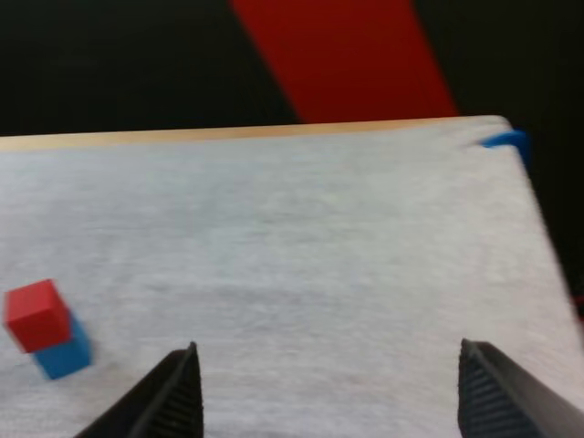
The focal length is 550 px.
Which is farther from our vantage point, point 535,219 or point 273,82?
point 273,82

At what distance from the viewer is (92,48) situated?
1.076 meters

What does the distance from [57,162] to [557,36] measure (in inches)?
33.15

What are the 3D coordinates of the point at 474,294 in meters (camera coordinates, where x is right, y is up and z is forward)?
(0.163, -0.062, 0.517)

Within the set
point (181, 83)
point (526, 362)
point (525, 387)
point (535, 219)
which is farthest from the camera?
point (181, 83)

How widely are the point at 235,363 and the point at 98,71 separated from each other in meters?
0.826

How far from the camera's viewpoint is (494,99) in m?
1.049

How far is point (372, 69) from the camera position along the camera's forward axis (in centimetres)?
104.1

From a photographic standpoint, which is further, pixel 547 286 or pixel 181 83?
pixel 181 83

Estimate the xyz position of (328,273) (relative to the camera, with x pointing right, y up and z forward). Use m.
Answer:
(0.031, -0.046, 0.560)

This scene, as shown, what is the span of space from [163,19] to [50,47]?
24.4cm

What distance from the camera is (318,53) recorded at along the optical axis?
1.033 meters

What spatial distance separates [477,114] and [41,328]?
2.887 ft

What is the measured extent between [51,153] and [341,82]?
53.4 cm

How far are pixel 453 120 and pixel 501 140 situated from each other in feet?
0.263

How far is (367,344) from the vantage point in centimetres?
48.5

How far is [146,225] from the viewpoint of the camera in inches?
25.83

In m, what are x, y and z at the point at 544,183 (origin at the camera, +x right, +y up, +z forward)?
(0.504, 0.090, 1.149)

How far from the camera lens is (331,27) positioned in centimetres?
100.1

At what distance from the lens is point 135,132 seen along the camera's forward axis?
84.0cm

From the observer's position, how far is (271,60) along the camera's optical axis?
1052 millimetres

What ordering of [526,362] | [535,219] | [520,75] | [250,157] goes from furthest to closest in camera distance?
[520,75]
[250,157]
[535,219]
[526,362]
